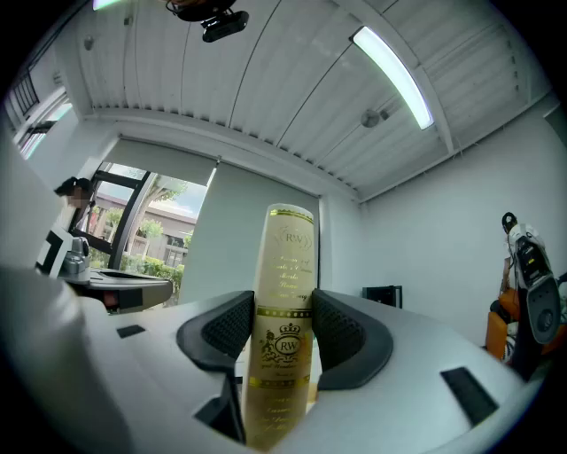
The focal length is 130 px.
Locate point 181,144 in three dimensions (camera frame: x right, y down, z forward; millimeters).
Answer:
(-1412, -1109, 1417)

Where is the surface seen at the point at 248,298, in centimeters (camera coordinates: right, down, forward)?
(-2.7, 5.8, 9.6)

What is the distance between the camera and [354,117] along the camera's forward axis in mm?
1298

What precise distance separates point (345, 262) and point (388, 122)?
6.869 feet

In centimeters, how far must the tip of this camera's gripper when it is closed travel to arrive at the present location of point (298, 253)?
3.5

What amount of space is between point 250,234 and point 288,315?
5.034 ft

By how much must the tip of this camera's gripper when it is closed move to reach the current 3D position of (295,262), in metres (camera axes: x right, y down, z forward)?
(0.017, -0.022, 0.001)

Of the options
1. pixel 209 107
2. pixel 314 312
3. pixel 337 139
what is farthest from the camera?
pixel 337 139

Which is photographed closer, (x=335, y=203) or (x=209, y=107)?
(x=209, y=107)

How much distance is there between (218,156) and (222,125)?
45.4 centimetres

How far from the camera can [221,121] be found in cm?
147.5

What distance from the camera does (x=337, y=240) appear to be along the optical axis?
1973mm

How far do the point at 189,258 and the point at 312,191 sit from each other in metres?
2.070

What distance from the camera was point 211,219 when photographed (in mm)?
1400

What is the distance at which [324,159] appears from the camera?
2019 millimetres

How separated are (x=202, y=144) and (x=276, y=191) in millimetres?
1257

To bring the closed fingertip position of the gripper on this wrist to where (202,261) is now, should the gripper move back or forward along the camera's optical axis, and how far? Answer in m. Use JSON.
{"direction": "forward", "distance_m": 1.113}

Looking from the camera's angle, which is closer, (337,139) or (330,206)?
(337,139)

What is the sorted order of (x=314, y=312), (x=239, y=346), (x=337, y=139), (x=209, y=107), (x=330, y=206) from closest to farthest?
1. (x=239, y=346)
2. (x=314, y=312)
3. (x=209, y=107)
4. (x=337, y=139)
5. (x=330, y=206)

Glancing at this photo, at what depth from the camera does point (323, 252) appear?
6.475ft

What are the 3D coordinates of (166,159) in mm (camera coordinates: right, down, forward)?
(-1546, -865, 1338)

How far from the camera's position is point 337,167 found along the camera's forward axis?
2.143 meters

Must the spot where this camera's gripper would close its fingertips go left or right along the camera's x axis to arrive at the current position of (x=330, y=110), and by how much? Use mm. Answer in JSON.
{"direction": "right", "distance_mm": 582}

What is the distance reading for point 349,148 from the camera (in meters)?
1.753

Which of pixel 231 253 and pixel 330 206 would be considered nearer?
pixel 231 253

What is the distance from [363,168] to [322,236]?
4.699ft

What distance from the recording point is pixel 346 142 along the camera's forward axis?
1.666 meters
